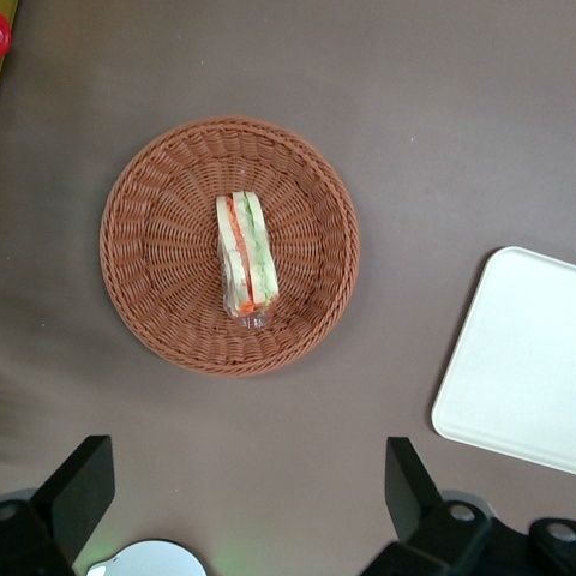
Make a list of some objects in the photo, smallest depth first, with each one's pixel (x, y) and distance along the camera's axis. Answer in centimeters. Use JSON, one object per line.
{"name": "wrapped sandwich", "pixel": [251, 289], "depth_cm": 47.2}
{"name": "brown wicker basket", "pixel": [161, 271], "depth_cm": 57.0}

